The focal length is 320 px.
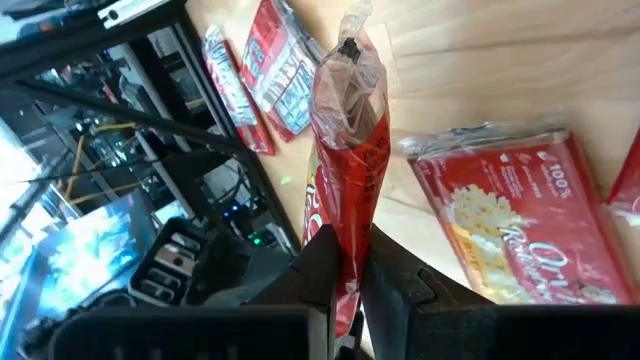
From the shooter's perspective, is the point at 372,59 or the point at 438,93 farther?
the point at 438,93

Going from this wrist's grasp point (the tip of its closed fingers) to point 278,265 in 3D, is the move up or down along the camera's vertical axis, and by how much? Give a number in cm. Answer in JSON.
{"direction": "down", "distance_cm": 3.6}

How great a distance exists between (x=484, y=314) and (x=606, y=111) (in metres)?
0.13

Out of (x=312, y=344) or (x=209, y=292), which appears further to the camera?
(x=209, y=292)

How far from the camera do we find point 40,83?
16.54 inches

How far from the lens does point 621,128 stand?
0.12 metres

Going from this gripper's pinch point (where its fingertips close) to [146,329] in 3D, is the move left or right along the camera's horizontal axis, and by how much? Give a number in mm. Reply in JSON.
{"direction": "left", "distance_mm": 29}

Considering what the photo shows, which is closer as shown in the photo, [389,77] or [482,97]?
[482,97]

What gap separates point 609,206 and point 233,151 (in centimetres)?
51.6

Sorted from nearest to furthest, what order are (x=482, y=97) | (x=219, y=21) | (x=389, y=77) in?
(x=482, y=97)
(x=389, y=77)
(x=219, y=21)

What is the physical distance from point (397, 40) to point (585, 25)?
92 mm

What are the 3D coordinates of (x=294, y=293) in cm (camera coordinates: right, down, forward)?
(-0.5, 2.1, 6.1)

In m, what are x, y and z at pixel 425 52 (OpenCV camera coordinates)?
(0.056, -0.071, 0.176)

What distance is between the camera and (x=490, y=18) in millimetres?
138

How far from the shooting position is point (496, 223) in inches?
7.05

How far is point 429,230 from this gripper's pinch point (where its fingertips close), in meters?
0.17

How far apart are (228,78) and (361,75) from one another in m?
0.41

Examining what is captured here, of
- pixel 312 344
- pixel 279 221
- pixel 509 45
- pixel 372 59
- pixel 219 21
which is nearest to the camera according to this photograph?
pixel 312 344

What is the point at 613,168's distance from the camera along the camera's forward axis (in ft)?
0.42

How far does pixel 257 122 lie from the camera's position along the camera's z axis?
17.72 inches

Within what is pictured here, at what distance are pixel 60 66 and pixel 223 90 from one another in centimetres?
20.6

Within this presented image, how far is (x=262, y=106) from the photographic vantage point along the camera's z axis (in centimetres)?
39.1

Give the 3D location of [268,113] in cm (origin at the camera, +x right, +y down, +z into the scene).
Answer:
(-6.5, -8.4, 39.0)

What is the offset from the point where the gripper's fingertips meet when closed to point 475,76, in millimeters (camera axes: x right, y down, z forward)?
(65, -71, 49)

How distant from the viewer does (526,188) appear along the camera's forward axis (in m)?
0.15

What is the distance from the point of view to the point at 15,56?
396 millimetres

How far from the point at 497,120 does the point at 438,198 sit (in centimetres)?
6.5
